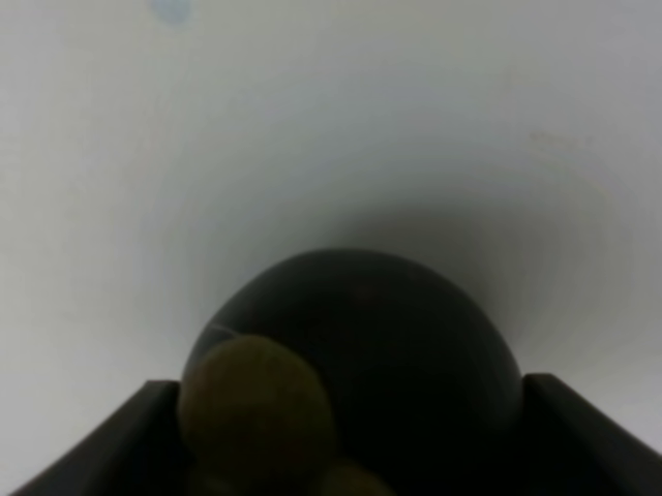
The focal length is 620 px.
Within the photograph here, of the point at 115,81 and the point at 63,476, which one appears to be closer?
the point at 63,476

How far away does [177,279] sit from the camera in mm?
150

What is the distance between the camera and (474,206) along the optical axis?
14.1cm

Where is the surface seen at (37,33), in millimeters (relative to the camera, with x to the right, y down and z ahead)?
(-61, -46, 132)

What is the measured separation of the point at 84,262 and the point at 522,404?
10.3 centimetres

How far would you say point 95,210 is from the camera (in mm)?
145

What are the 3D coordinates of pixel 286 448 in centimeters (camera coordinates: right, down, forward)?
(-0.6, 2.8, 8.8)

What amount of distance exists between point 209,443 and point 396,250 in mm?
70

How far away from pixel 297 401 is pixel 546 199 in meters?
0.080

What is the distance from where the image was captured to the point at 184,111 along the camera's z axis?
0.136 m

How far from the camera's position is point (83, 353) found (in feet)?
0.520

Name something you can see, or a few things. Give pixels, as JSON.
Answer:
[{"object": "dark mangosteen", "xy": [372, 340]}]

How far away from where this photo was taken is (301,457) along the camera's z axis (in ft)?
0.290

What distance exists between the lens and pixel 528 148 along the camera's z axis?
0.447 feet

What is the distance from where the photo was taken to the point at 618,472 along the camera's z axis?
0.083m

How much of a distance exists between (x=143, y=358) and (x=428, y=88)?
0.095 meters

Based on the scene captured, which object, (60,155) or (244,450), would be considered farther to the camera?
(60,155)

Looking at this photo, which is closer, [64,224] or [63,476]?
[63,476]
